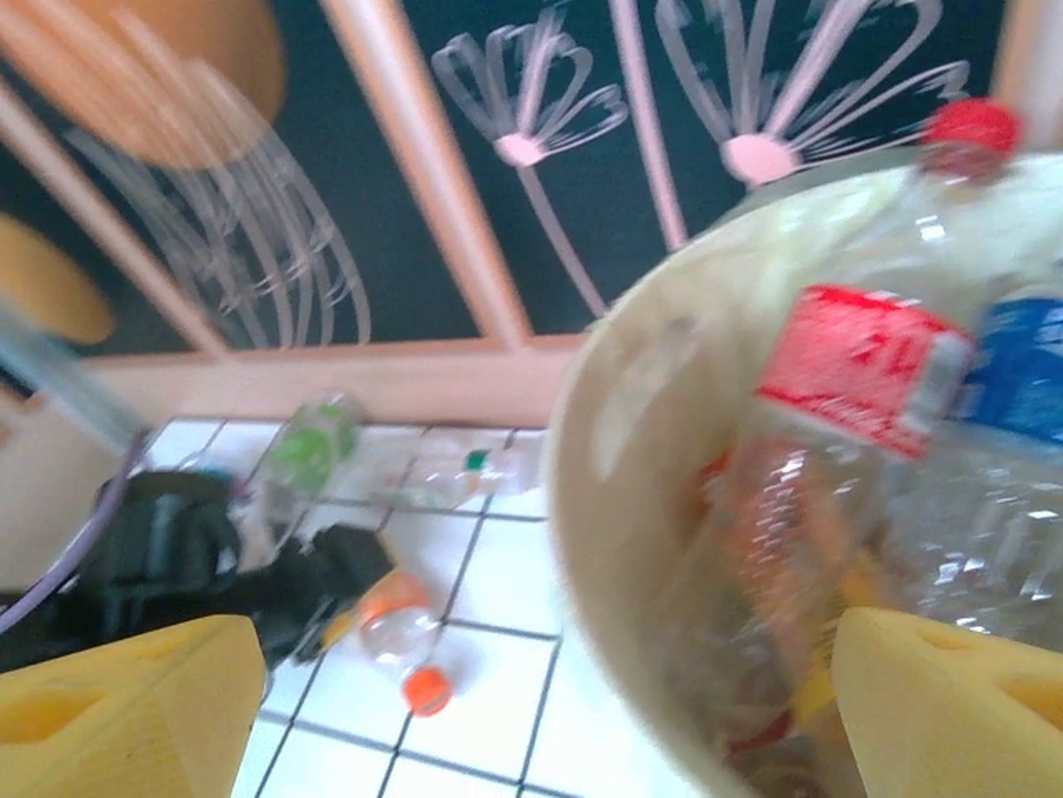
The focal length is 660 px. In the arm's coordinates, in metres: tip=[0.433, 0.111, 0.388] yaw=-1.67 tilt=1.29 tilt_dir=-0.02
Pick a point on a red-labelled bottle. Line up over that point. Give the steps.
Red-labelled bottle: pixel (864, 366)
Spot straight below the gripper: below the image
Error right in the image ≈ 0.090 m
Error up in the image ≈ 0.124 m
Image right, in the arm's axes = (cos(yaw), sin(yaw)) = (cos(-1.67), sin(-1.67)) = (-0.099, -0.995)
Image up, in the arm's axes = (-sin(yaw), cos(yaw)) = (0.995, -0.099)
Move = error right × image right + error up × image up = 0.090 × (-0.099, -0.995) + 0.124 × (0.995, -0.099) = (0.114, -0.102) m
Goal = tip + move = (0.433, 0.111) + (0.114, -0.102) = (0.547, 0.009) m
Length of the move = √(0.114² + (-0.102)²) = 0.153 m
Already lined up (within 0.02 m)? 0.153 ≥ 0.02, so no
